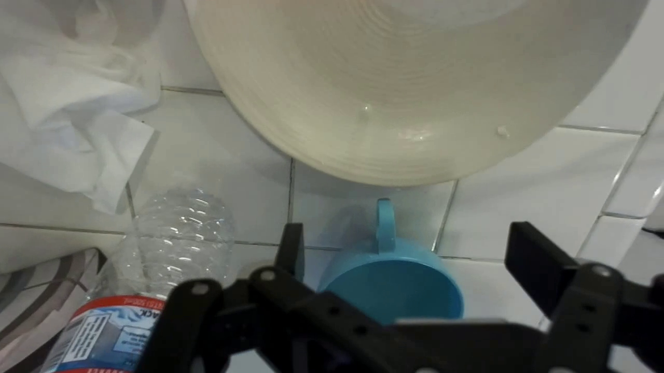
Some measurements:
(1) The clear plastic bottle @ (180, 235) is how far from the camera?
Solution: I'd say 22.0 centimetres.
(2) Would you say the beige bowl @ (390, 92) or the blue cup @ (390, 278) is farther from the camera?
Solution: The more distant is the blue cup.
